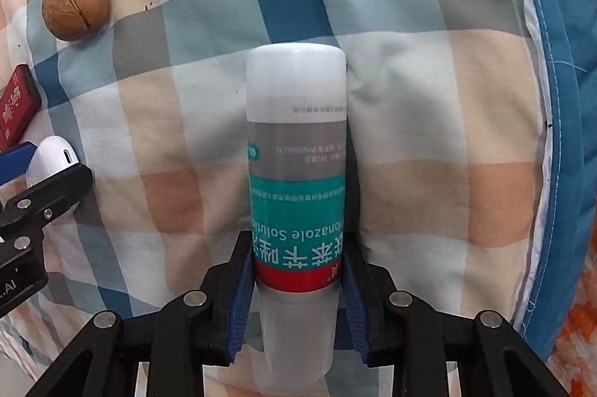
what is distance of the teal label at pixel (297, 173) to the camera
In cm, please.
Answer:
Around 8.6 cm
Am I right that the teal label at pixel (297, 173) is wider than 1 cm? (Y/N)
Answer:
Y
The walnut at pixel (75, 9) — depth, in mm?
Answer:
Around 96 mm
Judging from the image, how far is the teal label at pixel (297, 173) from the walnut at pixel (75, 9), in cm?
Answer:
Around 12.1 cm
